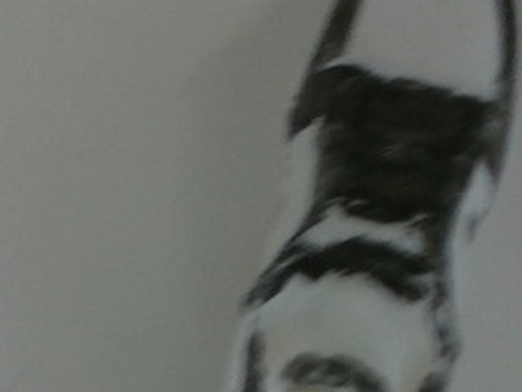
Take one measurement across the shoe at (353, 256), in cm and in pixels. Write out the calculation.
Actual size ≈ 4.0 cm
Edges: (276, 238), (456, 281)
Apparent size = √((456 - 276)² + (281 - 238)²) = 185 px
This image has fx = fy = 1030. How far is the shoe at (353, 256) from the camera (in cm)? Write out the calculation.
Distance from the camera = focal length × actual size / apparent size = 1030 × 4.0 / 185 = 22.3 cm
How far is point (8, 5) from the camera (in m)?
0.283
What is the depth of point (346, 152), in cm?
22.8
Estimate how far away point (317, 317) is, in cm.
21.1
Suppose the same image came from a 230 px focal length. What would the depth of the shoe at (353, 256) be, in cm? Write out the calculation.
Distance from the camera = focal length × actual size / apparent size = 230 × 4.0 / 185 = 5.0 cm
